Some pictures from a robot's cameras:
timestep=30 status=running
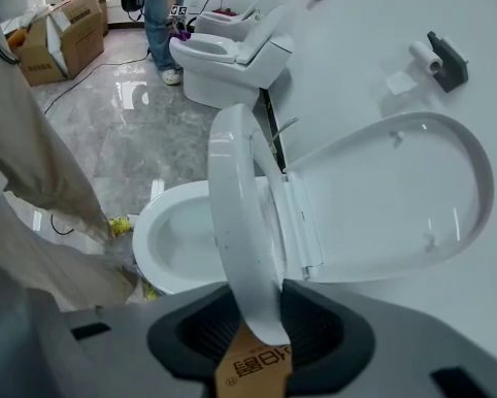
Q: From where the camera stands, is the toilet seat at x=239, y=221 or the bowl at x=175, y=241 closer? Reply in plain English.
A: The toilet seat, by the look of it.
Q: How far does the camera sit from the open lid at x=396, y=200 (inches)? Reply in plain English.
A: Approximately 10.6 inches.
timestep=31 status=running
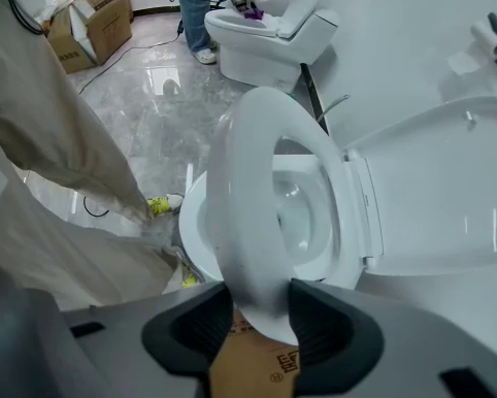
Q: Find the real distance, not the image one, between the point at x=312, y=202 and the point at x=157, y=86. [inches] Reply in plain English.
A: Estimated: 47.4 inches.
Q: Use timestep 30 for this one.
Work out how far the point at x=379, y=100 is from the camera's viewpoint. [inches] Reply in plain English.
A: I'd say 16.6 inches.
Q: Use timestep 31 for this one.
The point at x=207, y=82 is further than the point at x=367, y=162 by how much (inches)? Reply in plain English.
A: 21.3 inches more distance.
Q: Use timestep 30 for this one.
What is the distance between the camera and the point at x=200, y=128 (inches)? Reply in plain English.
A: Approximately 39.1 inches.
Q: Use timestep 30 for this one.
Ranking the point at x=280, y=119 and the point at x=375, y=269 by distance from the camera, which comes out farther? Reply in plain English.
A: The point at x=280, y=119 is farther.
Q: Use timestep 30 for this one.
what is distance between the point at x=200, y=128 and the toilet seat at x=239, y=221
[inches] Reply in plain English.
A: Somewhere around 42.3 inches.
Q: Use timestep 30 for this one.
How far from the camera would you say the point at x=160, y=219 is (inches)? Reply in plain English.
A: The camera is 16.1 inches from the point at x=160, y=219.
